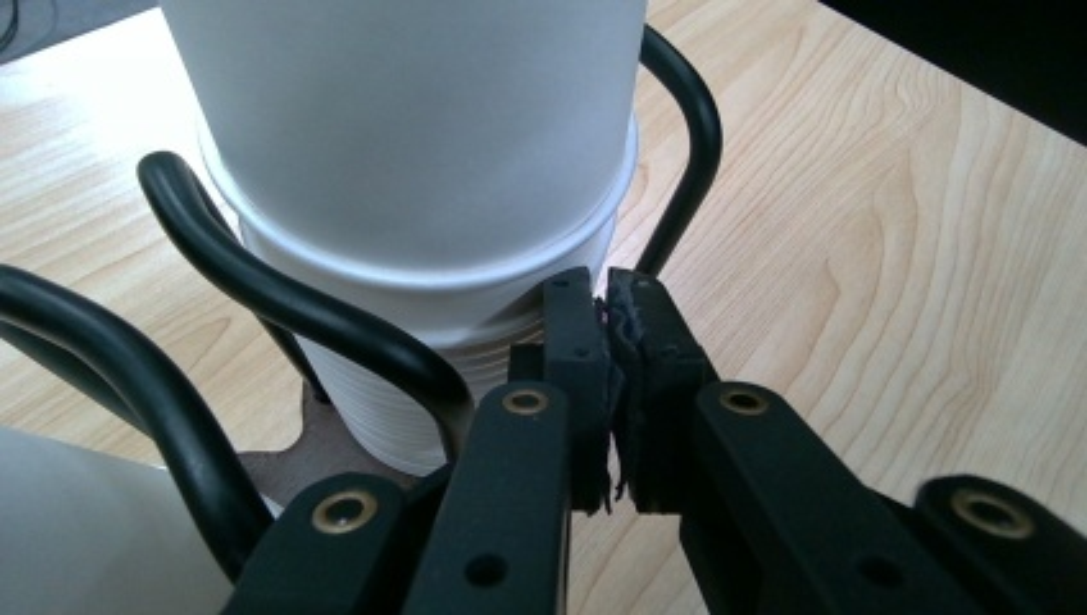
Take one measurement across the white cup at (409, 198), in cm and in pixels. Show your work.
Physical size ≈ 5.7 cm
Edges: (226, 198), (621, 198)
Apparent size = 621 − 226 = 395 px
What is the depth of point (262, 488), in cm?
17.4
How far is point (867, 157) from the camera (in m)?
0.30
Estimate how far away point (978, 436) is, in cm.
22.0
